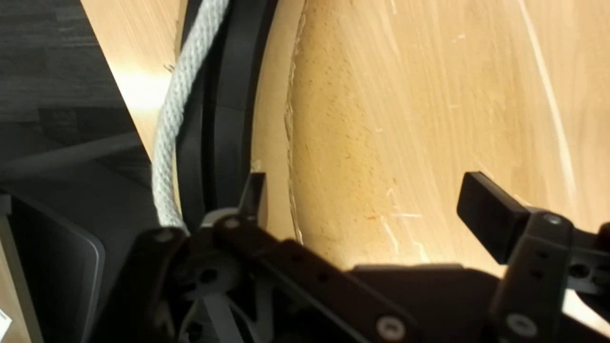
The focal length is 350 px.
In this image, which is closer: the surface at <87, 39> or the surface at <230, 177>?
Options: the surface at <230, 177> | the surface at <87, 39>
the surface at <230, 177>
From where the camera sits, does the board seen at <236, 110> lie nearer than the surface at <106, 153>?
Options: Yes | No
Yes
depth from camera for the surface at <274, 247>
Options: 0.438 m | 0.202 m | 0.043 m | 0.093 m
0.093 m
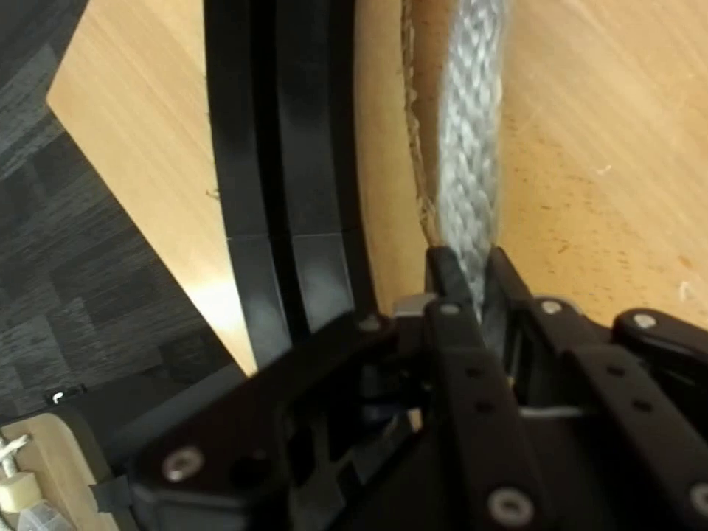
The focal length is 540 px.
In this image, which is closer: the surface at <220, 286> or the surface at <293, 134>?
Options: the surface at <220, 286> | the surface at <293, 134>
the surface at <293, 134>
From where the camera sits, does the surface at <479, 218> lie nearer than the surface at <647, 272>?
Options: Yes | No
Yes
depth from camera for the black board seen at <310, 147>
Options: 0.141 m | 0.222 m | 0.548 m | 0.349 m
0.222 m
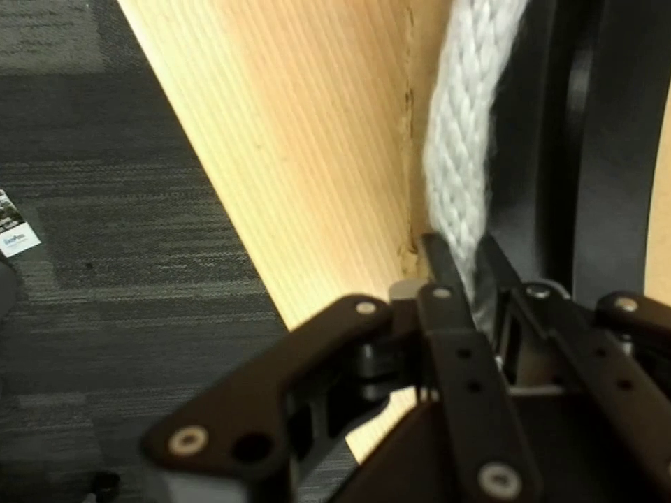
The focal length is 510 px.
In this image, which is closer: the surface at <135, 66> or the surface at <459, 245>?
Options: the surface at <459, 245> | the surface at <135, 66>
the surface at <459, 245>
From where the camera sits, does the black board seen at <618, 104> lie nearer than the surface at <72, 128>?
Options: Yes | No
Yes
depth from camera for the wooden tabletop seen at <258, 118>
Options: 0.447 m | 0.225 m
0.225 m
